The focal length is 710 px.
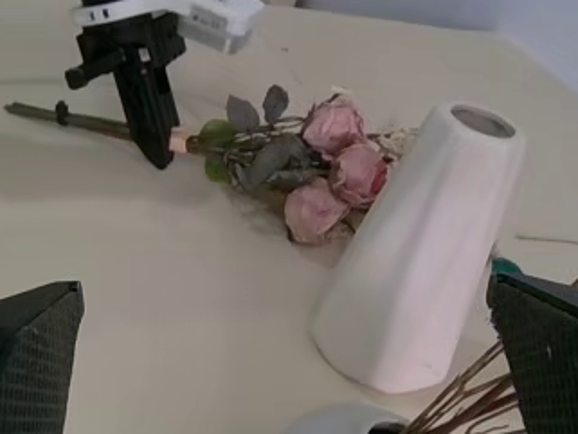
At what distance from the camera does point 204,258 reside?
42.1cm

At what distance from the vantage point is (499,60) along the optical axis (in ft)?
2.957

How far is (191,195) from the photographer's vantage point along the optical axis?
0.470 meters

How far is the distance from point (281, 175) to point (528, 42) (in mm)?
625

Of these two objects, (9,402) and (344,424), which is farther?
(344,424)

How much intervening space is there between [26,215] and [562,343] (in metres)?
0.372

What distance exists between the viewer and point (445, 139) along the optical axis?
31.9 centimetres

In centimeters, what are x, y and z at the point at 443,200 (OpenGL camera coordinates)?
(6.9, 0.7, -32.6)

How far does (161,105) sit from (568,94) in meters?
0.588

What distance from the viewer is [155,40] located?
0.421 metres

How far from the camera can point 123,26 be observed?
41.0cm

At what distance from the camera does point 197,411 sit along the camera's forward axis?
328 mm

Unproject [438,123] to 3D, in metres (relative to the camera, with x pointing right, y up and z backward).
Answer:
(0.066, 0.042, -0.323)

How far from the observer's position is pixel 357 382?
37.1 cm

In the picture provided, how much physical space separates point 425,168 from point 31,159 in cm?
26.2

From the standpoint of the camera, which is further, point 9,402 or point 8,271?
point 8,271

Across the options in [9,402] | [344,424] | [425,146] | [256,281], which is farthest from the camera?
[256,281]

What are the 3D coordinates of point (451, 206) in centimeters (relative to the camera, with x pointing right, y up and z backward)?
(7.2, 0.5, -32.6)

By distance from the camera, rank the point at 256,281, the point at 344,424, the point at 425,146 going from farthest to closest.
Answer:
the point at 256,281 → the point at 425,146 → the point at 344,424

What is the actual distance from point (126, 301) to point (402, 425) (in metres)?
0.195

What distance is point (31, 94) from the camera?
20.34 inches

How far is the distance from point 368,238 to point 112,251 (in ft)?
0.492
